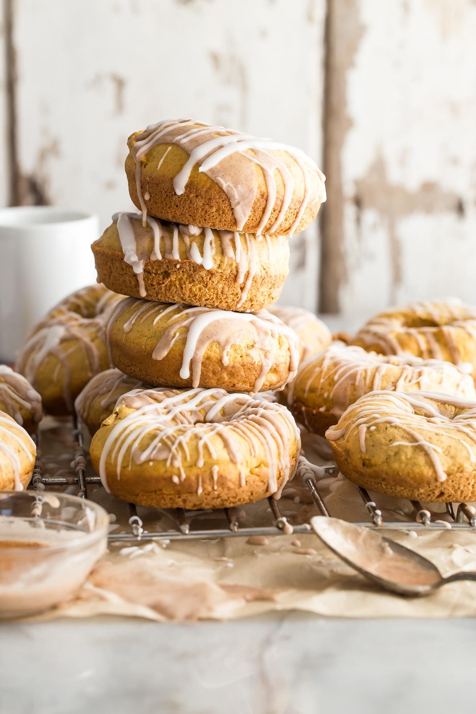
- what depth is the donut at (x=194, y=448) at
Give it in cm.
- approx. 46.7 centimetres
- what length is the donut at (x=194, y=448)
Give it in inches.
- approx. 3.1 inches
